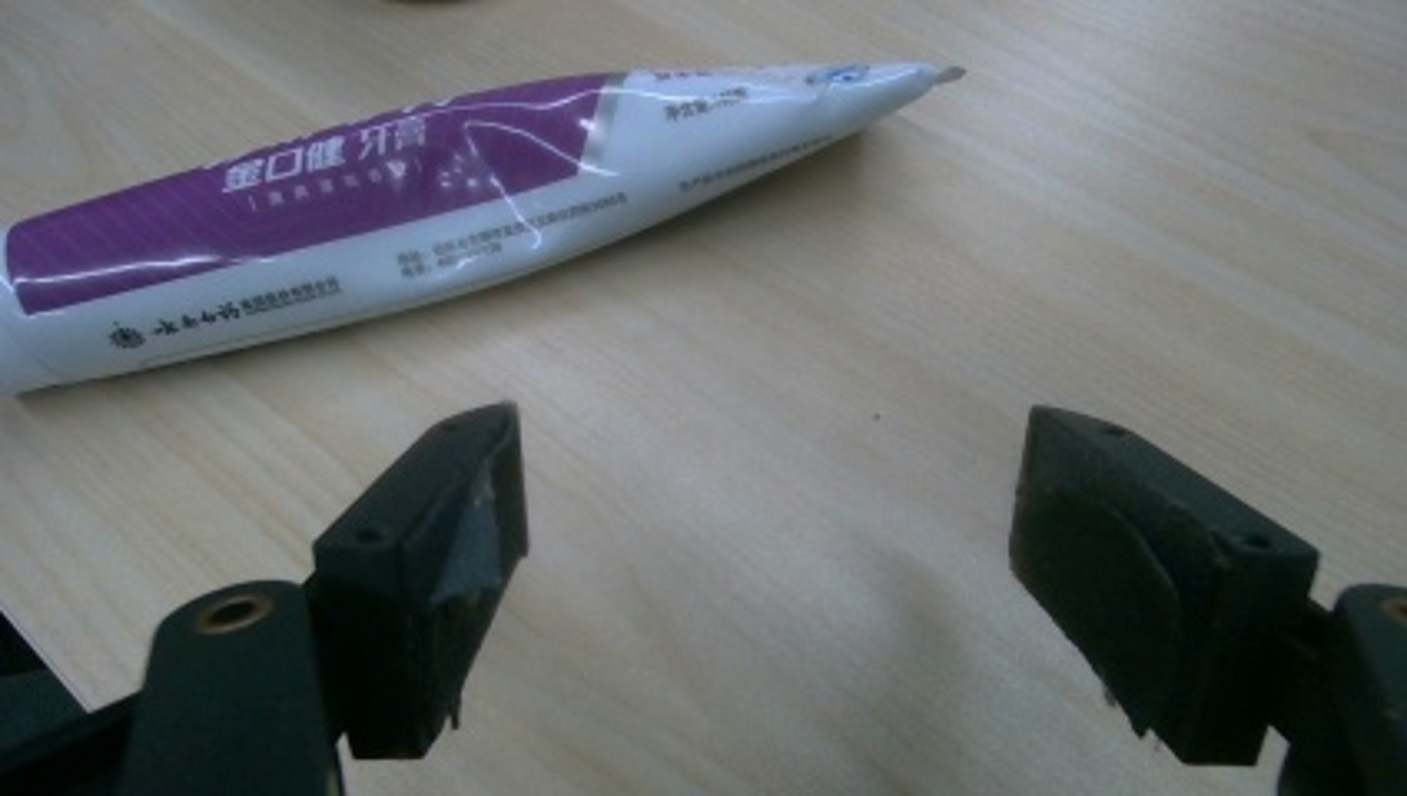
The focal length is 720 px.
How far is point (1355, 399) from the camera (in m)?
0.14
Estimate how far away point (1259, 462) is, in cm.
13.6
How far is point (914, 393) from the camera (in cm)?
14.3
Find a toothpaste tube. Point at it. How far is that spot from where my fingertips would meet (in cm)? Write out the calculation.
Where the fingertips would meet: pixel (759, 439), depth: about 11.2 cm
Toothpaste tube: pixel (433, 190), depth: about 13.7 cm
Ahead = object depth - fingertip depth = 13.7 - 11.2 = 2.5 cm
Right of the fingertips: about -6.0 cm
Down from the fingertips: about -4.6 cm
Straight-line distance = sqrt(ahead^2 + right^2 + down^2) = sqrt(2.5^2 + (-6.0)^2 + (-4.6)^2) = 8.0 cm
